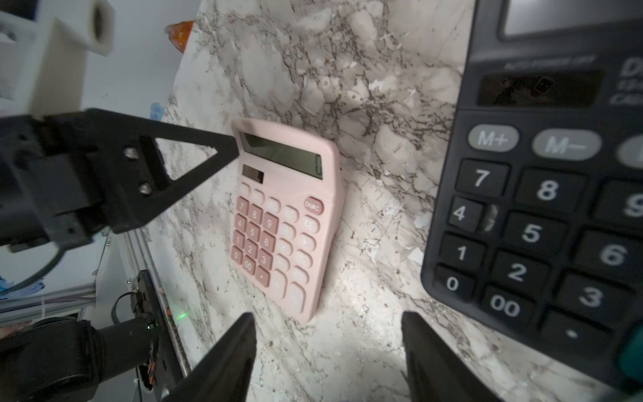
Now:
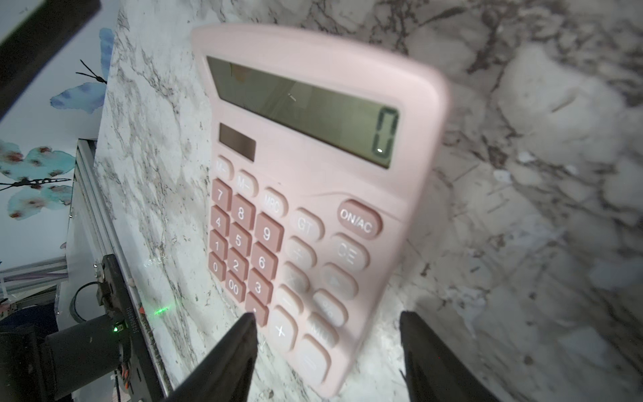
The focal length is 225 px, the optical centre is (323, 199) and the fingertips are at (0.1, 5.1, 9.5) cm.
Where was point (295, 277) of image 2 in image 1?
[285, 246]
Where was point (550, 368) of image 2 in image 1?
[406, 272]
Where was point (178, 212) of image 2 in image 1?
[206, 226]
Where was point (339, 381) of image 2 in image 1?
[311, 307]
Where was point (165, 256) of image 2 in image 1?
[194, 262]
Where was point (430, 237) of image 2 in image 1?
[353, 217]
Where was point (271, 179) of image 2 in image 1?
[271, 192]
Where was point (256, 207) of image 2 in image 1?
[263, 209]
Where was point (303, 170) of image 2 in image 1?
[286, 183]
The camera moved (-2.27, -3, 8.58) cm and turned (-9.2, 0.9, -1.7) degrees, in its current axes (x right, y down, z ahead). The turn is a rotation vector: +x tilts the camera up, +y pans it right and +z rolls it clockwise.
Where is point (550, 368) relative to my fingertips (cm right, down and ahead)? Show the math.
In image 1: (406, 272)
Lens distortion: small
Without the rotation = (406, 272) rotated by (9.2, -0.9, 1.7) degrees = (397, 236)
Parallax in x = 397 - 550 = -153 px
Pixels from centre = 397 - 323 = 74 px
Depth = (focal length * move right - pixels from centre * move ahead) / parallax = (225 * (-2.27) - 74 * 8.58) / (-153) = (-510.75 - 634.92) / (-153) = -1145.67 / (-153) = 7.5 cm
Right of the camera: about 7.6 cm
Down from the camera: about 5.3 cm
Offset = (right, down, depth) - fingertips = (7.6, 5.3, 7.5) - (0.1, 5.1, 9.5) = (7.5, 0.2, -2.0) cm
Between the fingers? no
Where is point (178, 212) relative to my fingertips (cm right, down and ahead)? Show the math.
In image 1: (206, 226)
Lens distortion: small
Without the rotation = (206, 226) rotated by (9.2, -0.9, 1.7) degrees = (202, 186)
Parallax in y = 186 - 212 = -26 px
Pixels from centre = 186 - 199 = -13 px
Depth = (focal length * move down - pixels from centre * move ahead) / parallax = (225 * (-3) - (-13) * 8.58) / (-26) = (-675 - (-111.54)) / (-26) = -563.46 / (-26) = 21.7 cm
Right of the camera: about -14.0 cm
Down from the camera: about 1.1 cm
Offset = (right, down, depth) - fingertips = (-14.0, 1.1, 21.7) - (0.1, 5.1, 9.5) = (-14.1, -4.0, 12.2) cm
Between the fingers? no
